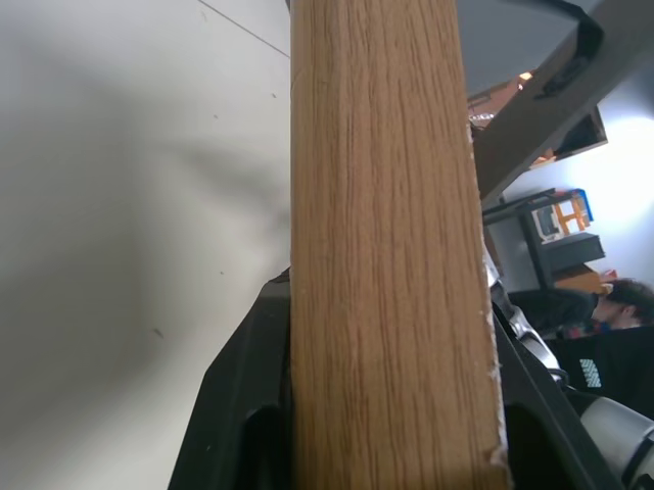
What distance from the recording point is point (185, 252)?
0.656ft

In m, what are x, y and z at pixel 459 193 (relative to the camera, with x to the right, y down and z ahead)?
(0.021, -0.008, 0.065)

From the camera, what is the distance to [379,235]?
62 mm

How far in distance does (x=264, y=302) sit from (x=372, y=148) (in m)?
0.035

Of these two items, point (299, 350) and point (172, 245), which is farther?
point (172, 245)

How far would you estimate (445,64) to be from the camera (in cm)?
7.1

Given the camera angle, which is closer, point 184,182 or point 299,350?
point 299,350

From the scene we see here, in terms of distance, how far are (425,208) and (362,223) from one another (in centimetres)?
1.0

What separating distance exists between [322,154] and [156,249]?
142 mm

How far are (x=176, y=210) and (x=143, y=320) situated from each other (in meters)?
0.063

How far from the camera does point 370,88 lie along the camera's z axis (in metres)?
0.068

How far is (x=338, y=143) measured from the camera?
0.066 m

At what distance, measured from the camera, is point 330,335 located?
0.059 m

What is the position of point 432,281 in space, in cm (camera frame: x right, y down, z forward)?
(1.6, 0.5, 6.1)

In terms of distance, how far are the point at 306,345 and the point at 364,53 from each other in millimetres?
50

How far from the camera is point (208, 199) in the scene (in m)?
0.229

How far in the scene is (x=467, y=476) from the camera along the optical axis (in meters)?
0.056

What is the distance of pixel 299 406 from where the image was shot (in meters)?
0.061

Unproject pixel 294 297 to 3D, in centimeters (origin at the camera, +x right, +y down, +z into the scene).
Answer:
(-0.6, 0.9, 6.7)

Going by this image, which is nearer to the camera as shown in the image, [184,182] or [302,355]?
[302,355]
